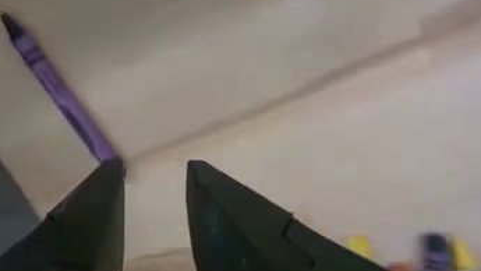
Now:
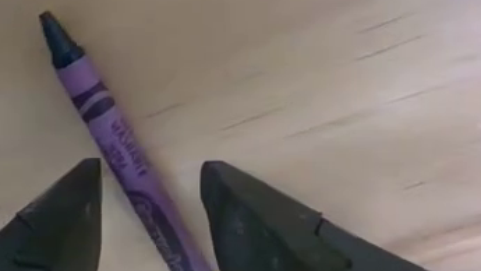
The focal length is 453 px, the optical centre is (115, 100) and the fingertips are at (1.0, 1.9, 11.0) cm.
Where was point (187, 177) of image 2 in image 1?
[94, 98]
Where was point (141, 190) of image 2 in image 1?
[65, 104]
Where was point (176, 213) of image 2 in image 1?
[88, 118]
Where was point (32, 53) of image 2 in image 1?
[0, 29]
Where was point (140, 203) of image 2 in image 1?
[65, 111]
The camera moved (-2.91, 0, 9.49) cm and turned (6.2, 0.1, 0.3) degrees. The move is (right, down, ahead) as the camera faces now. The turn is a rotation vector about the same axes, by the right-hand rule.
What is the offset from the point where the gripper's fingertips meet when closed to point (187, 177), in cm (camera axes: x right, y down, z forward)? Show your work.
Same point in image 1: (94, 98)
Lens distortion: small
Corrected for the turn = (94, 98) rotated by (-6.2, -0.1, -0.3) degrees = (93, 147)
Shift in x = 93 − 187 = -94 px
Pixels from centre = 93 − 115 = -22 px
Depth = (focal length × move right − pixels from centre × move ahead) / shift = (453 × (-2.91) − (-22) × 9.49) / (-94) = (-1318.23 − (-208.78)) / (-94) = -1109.45 / (-94) = 11.8 cm
Right of the camera = (x − centre x) × depth / focal length = (187 − 115) × 11.8 / 453 = 1.9 cm
Down from the camera = (y − centre y) × depth / focal length = (177 − 100) × 11.8 / 453 = 2.0 cm
Offset = (right, down, depth) − fingertips = (1.9, 2.0, 11.8) − (1.0, 1.9, 11.0) = (0.9, 0.1, 0.8) cm
Between the fingers? maybe
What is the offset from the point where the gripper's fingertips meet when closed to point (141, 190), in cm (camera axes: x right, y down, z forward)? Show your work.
Same point in image 1: (65, 104)
Lens distortion: small
Corrected for the turn = (65, 104) rotated by (-6.2, -0.1, -0.3) degrees = (64, 154)
Shift in x = 64 − 141 = -77 px
Pixels from centre = 64 − 115 = -51 px
Depth = (focal length × move right − pixels from centre × move ahead) / shift = (453 × (-2.91) − (-51) × 9.49) / (-77) = (-1318.23 − (-483.99)) / (-77) = -834.24 / (-77) = 10.8 cm
Right of the camera = (x − centre x) × depth / focal length = (141 − 115) × 10.8 / 453 = 0.6 cm
Down from the camera = (y − centre y) × depth / focal length = (190 − 100) × 10.8 / 453 = 2.1 cm
Offset = (right, down, depth) − fingertips = (0.6, 2.1, 10.8) − (1.0, 1.9, 11.0) = (-0.4, 0.2, -0.2) cm
Between the fingers? yes
